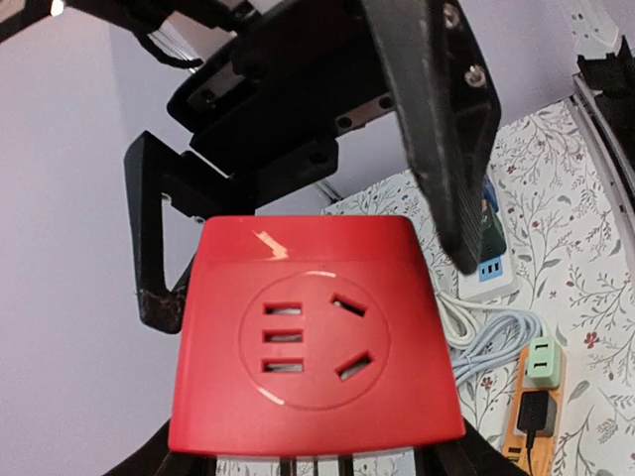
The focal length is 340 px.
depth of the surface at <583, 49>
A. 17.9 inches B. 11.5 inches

B. 11.5 inches

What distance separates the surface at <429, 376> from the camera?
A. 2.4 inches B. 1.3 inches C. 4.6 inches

A. 2.4 inches

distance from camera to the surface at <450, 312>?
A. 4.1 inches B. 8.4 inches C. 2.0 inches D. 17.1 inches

D. 17.1 inches

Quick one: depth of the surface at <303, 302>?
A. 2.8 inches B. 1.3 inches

A. 2.8 inches

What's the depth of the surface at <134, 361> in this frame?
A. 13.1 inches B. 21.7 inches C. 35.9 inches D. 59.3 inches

B. 21.7 inches

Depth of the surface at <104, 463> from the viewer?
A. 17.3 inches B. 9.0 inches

A. 17.3 inches

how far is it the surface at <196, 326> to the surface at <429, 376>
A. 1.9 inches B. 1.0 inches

A. 1.9 inches

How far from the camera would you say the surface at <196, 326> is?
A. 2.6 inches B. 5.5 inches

A. 2.6 inches

